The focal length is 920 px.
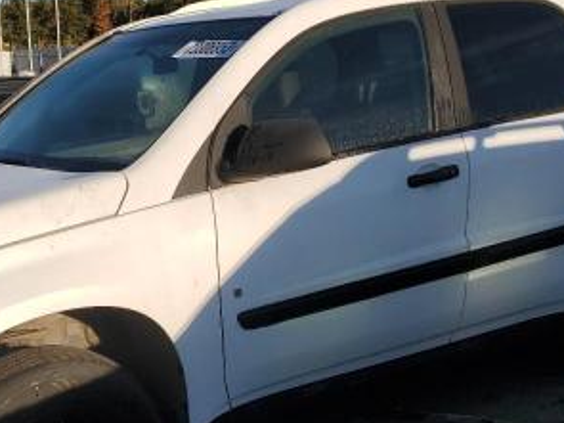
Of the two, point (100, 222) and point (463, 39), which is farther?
point (463, 39)

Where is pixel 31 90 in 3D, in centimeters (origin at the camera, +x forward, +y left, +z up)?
(392, 107, 52)

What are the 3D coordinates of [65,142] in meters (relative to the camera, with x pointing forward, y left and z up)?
(3.28, 0.77, 0.25)

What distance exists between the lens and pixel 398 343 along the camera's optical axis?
132 inches

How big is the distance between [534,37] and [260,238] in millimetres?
1625

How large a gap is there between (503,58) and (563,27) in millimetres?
400

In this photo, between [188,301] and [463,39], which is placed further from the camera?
[463,39]

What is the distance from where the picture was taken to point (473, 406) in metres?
4.09

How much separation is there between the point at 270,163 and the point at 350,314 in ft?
2.12

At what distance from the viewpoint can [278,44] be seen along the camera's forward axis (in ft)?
10.4

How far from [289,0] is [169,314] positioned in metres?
1.37

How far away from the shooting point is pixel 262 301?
116 inches

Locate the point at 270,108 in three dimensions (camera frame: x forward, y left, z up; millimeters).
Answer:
(3124, 42, 341)

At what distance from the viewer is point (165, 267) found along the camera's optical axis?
2729 millimetres

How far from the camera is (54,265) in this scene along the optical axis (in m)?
2.53

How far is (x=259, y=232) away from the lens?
2.93m

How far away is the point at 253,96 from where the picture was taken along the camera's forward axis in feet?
10.1

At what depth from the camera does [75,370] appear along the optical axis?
255cm

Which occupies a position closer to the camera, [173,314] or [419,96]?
[173,314]

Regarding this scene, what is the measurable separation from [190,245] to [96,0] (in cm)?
4227

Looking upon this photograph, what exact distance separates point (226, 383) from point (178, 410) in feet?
0.59
